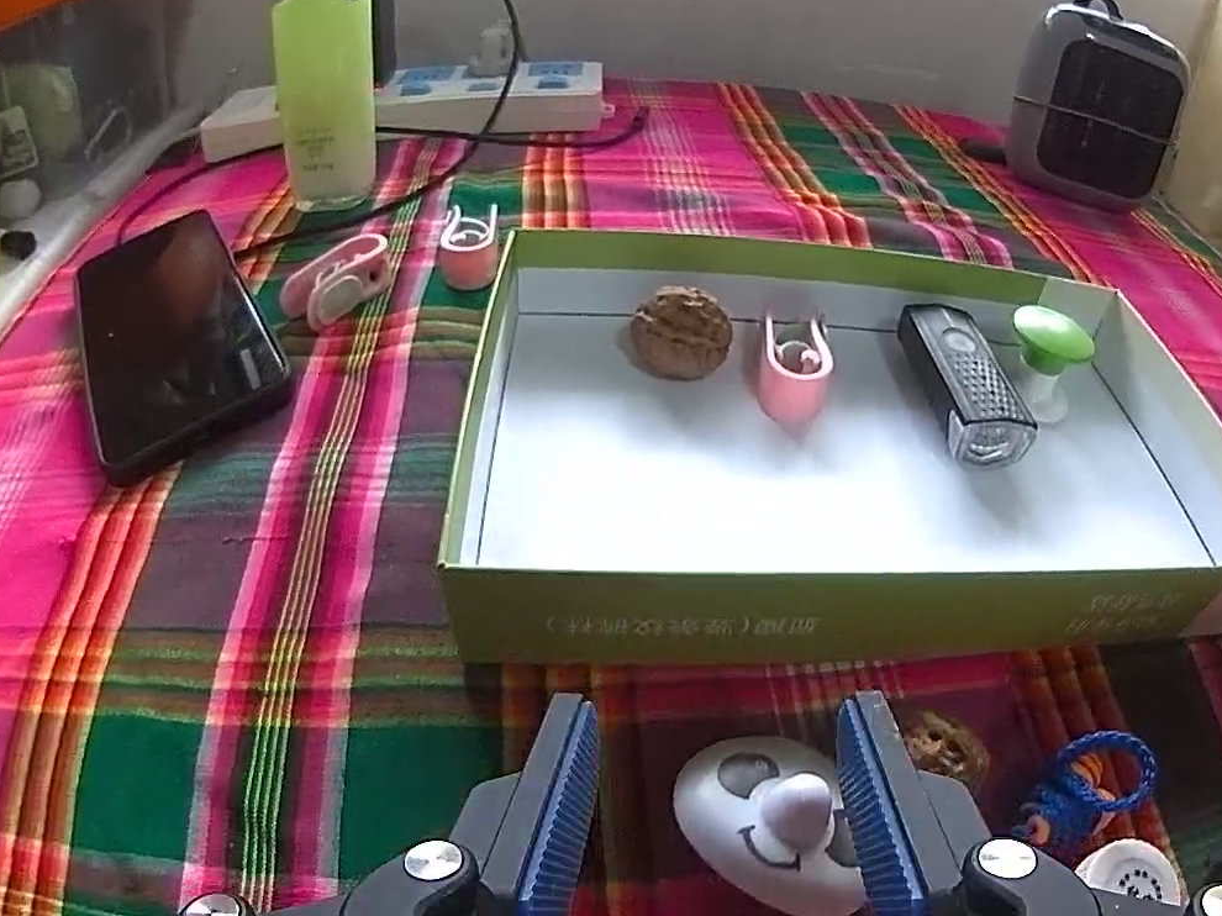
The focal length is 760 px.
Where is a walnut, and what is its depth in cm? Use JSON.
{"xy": [678, 330], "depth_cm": 22.7}
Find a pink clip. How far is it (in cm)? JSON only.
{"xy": [794, 369], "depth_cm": 24.5}
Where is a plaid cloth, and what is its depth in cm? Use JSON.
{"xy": [88, 709], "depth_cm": 14.0}
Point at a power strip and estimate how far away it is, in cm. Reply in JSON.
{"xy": [554, 96], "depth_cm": 37.7}
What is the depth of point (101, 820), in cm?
12.4
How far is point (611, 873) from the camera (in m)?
0.143
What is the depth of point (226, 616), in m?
0.167
